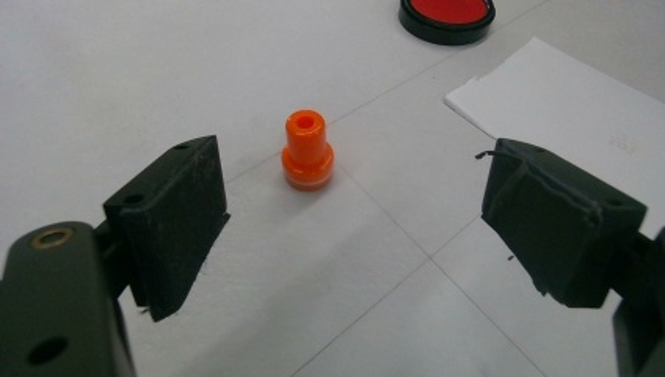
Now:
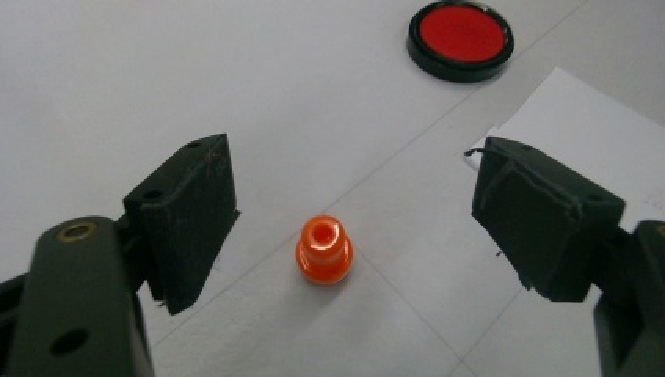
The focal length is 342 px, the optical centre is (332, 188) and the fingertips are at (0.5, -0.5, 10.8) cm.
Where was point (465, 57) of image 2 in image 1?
[449, 20]
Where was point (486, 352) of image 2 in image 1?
[455, 253]
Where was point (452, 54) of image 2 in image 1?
[438, 17]
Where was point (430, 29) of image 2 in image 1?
out of view
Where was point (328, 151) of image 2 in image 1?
[320, 89]
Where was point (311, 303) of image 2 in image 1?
[293, 204]
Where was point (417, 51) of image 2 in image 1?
[407, 16]
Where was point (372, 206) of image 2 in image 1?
[356, 132]
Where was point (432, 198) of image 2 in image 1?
[412, 130]
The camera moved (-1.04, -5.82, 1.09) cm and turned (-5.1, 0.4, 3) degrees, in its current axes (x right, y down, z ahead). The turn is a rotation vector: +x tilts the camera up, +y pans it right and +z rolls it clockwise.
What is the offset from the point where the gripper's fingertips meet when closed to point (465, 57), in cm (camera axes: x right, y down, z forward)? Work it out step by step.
Same point in image 1: (449, 20)
Lens distortion: small
Corrected for the turn = (449, 20) rotated by (5.1, -0.4, -3) degrees = (442, -25)
Disparity in y = -25 - 57 = -82 px
Pixels from centre = -25 - 188 = -213 px
Depth = (focal length × move down - pixels from centre × move ahead) / disparity = (342 × (-5.82) - (-213) × 1.09) / (-82) = (-1990.44 - (-232.17)) / (-82) = -1758.27 / (-82) = 21.4 cm
Right of the camera = (x - centre x) × depth / focal length = (465 - 332) × 21.4 / 342 = 8.3 cm
Down from the camera = (y - centre y) × depth / focal length = (57 - 188) × 21.4 / 342 = -8.2 cm
Offset = (right, down, depth) - fingertips = (8.3, -8.2, 21.4) - (0.5, -0.5, 10.8) = (7.8, -7.7, 10.6) cm
Would closing now pinch that exact spot? no
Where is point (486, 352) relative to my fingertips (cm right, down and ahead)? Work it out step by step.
Same point in image 1: (455, 253)
Lens distortion: small
Corrected for the turn = (455, 253) rotated by (5.1, -0.4, -3) degrees = (453, 215)
Disparity in y = 215 - 352 = -137 px
Pixels from centre = 215 - 188 = 27 px
Depth = (focal length × move down - pixels from centre × move ahead) / disparity = (342 × (-5.82) - 27 × 1.09) / (-137) = (-1990.44 - 29.43) / (-137) = -2019.87 / (-137) = 14.7 cm
Right of the camera = (x - centre x) × depth / focal length = (486 - 332) × 14.7 / 342 = 6.6 cm
Down from the camera = (y - centre y) × depth / focal length = (352 - 188) × 14.7 / 342 = 7.0 cm
Offset = (right, down, depth) - fingertips = (6.6, 7.0, 14.7) - (0.5, -0.5, 10.8) = (6.1, 7.5, 3.9) cm
Would closing now pinch that exact spot? no
